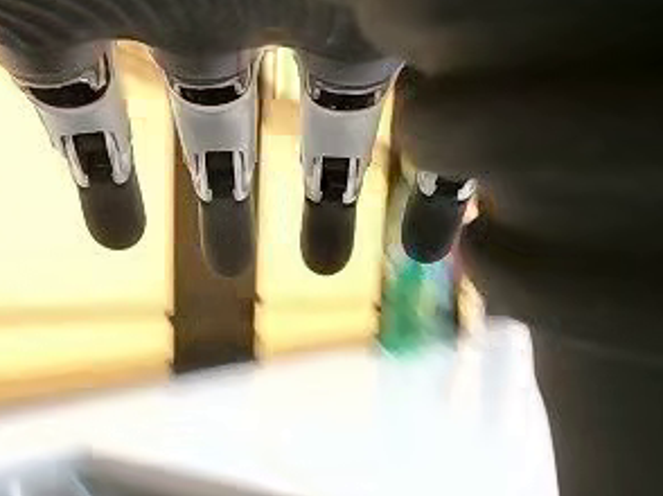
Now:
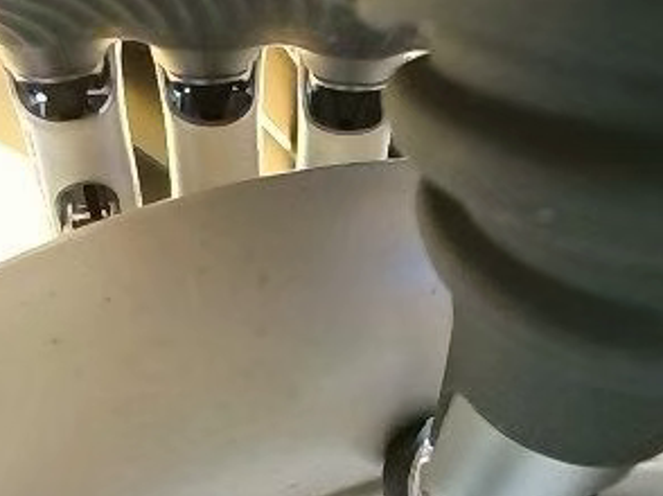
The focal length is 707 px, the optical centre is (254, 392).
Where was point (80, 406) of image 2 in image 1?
out of view
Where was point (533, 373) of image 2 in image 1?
on the gripper
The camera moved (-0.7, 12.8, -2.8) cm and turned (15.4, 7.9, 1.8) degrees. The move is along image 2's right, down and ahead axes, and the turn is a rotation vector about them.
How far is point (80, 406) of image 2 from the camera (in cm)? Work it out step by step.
Match in image 1: out of view, so can't triangulate
Depth by eye ≈ 9.5 cm
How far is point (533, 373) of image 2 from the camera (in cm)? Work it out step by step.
Match in image 1: it moves with the camera, so can't triangulate
Depth by eye ≈ 7.0 cm
